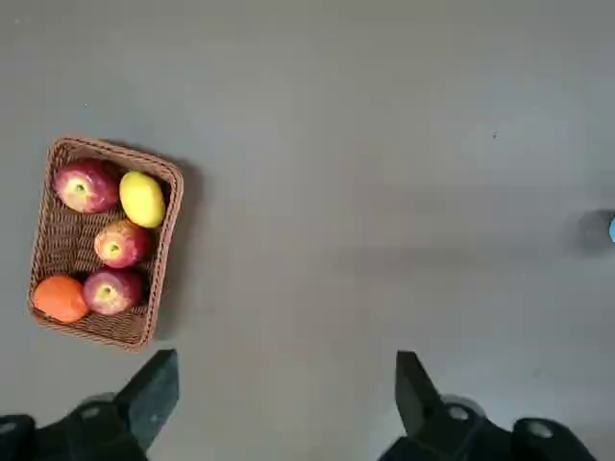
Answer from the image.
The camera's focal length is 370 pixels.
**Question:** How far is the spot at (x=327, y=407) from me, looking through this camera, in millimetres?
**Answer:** approximately 649 mm

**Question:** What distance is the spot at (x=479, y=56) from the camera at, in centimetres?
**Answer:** approximately 54.4 cm

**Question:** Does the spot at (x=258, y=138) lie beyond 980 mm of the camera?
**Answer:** no

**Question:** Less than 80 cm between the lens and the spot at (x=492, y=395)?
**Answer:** yes

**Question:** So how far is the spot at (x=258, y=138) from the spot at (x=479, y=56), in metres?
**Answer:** approximately 0.349 m

